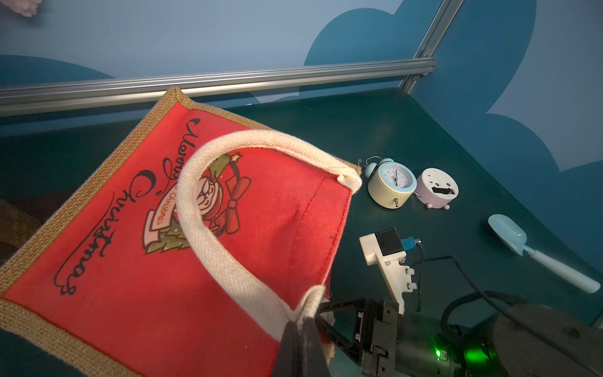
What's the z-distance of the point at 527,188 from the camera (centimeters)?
54.1 cm
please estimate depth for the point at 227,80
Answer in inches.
18.4 in
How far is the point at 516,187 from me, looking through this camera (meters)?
0.561 m
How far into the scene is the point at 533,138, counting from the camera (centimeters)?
51.6 cm
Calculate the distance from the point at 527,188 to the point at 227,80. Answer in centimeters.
78.2 cm
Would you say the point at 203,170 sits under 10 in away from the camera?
yes
